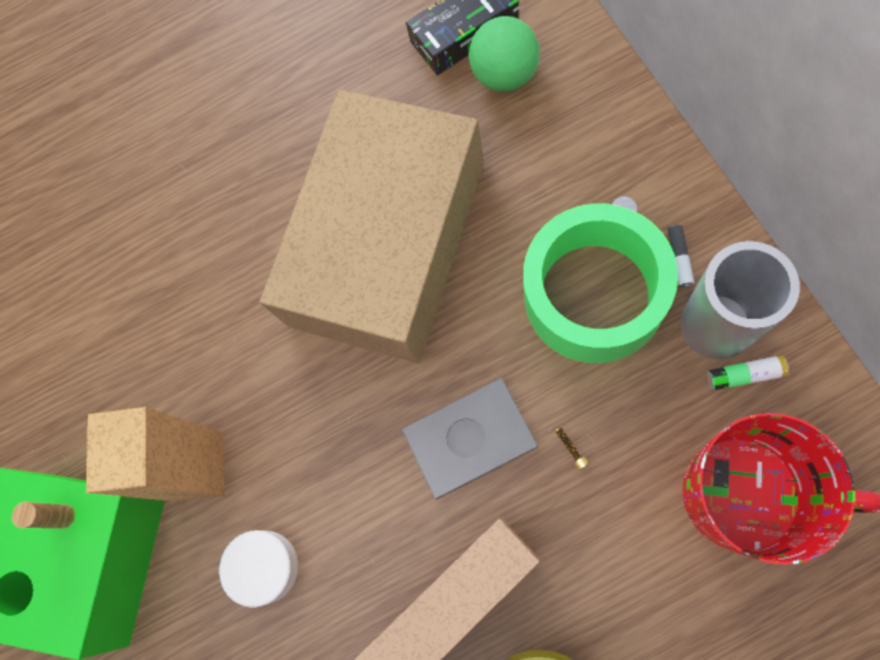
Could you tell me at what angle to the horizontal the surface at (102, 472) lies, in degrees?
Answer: 0
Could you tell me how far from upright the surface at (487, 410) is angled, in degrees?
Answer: 90
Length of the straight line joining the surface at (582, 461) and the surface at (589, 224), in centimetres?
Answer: 16.0
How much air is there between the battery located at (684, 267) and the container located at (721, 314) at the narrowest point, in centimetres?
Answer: 0.8
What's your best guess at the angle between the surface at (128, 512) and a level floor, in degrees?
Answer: 90
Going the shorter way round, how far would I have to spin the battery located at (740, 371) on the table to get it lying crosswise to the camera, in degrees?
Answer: 10
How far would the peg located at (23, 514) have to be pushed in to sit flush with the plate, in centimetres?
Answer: 4.1
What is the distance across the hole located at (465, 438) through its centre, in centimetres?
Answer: 2.7
